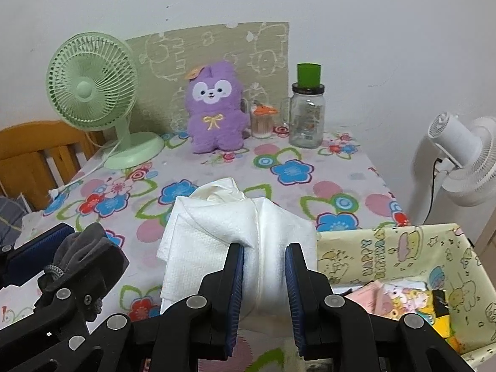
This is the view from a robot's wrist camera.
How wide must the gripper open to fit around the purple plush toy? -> 12.5 cm
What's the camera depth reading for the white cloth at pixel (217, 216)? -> 11.8 cm
